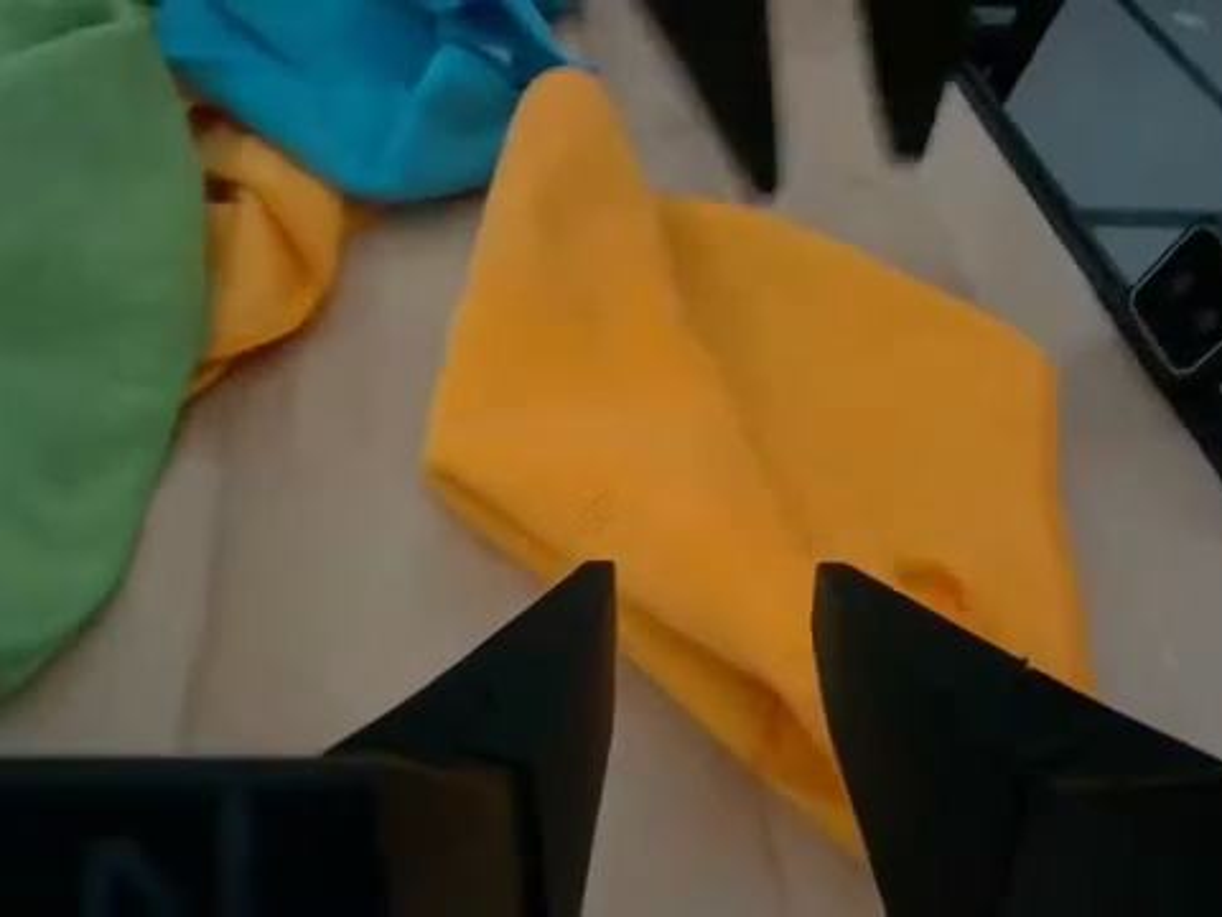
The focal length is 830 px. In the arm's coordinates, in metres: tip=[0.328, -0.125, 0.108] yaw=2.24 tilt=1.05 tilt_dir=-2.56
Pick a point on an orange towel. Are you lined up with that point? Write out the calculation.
Orange towel: at (278, 217)
Going straight down, the gripper lands at: (636, 834)
Gap right in the image ~ -0.126 m
Gap up in the image ~ 0.181 m
Image right, in the arm's axes = (cos(yaw), sin(yaw)) = (cos(2.24), sin(2.24)) = (-0.620, 0.784)
Image up, in the arm's axes = (-sin(yaw), cos(yaw)) = (-0.784, -0.620)
Move = gap right * image right + gap up * image up = -0.126 * (-0.620, 0.784) + 0.181 * (-0.784, -0.620) = (-0.064, -0.211) m
Target = tip + move = (0.328, -0.125) + (-0.064, -0.211) = (0.264, -0.336) m
Distance to move = sqrt((-0.064)**2 + (-0.211)**2) = 0.220 m
Lined up (within 0.02 m)? 0.220 >= 0.02, so no
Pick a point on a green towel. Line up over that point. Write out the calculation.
Green towel: at (19, 177)
Going straight down, the gripper lands at: (636, 834)
Gap right in the image ~ -0.180 m
Gap up in the image ~ 0.148 m
Image right, in the arm's axes = (cos(yaw), sin(yaw)) = (cos(2.24), sin(2.24)) = (-0.620, 0.784)
Image up, in the arm's axes = (-sin(yaw), cos(yaw)) = (-0.784, -0.620)
Move = gap right * image right + gap up * image up = -0.180 * (-0.620, 0.784) + 0.148 * (-0.784, -0.620) = (-0.004, -0.233) m
Target = tip + move = (0.328, -0.125) + (-0.004, -0.233) = (0.324, -0.358) m
Distance to move = sqrt((-0.004)**2 + (-0.233)**2) = 0.233 m
Lined up to begin with (within 0.02 m)? 0.233 >= 0.02, so no
